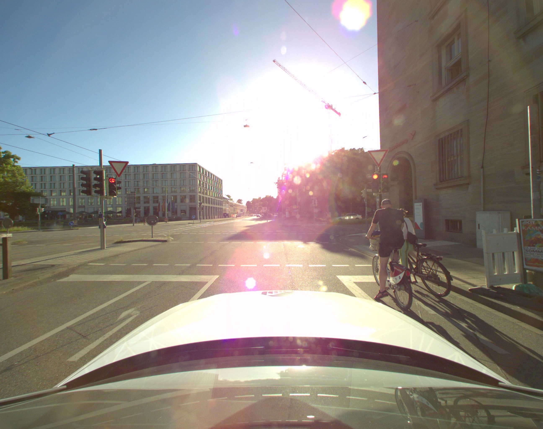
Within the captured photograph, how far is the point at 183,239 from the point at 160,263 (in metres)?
6.23

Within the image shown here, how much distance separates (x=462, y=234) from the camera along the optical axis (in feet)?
26.9

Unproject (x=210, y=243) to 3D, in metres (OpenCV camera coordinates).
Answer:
(-3.56, 1.63, 11.11)

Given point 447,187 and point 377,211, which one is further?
point 447,187

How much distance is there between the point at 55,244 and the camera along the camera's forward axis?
481 inches

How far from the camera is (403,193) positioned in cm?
1372

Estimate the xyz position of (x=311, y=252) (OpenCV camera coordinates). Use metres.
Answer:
(1.50, 1.60, 8.50)

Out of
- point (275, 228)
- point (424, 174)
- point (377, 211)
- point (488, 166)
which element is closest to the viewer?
point (377, 211)

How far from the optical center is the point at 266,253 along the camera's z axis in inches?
320

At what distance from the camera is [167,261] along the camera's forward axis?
682cm

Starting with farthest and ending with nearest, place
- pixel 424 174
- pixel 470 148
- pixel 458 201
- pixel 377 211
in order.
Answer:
pixel 424 174, pixel 458 201, pixel 470 148, pixel 377 211

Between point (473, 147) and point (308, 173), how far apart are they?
37836 mm

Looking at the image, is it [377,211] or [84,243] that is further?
[84,243]

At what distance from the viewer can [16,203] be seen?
37.8 metres

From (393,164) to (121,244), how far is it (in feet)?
53.7

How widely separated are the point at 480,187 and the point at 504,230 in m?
5.18

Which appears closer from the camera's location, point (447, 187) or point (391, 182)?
point (447, 187)

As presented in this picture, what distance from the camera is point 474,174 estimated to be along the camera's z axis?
765 centimetres

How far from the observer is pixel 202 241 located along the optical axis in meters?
11.8

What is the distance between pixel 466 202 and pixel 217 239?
1219 cm

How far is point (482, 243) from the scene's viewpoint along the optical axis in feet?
12.0

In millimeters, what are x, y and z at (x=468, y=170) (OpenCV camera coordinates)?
(7457, -1622, 7839)

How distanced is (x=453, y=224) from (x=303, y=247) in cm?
650
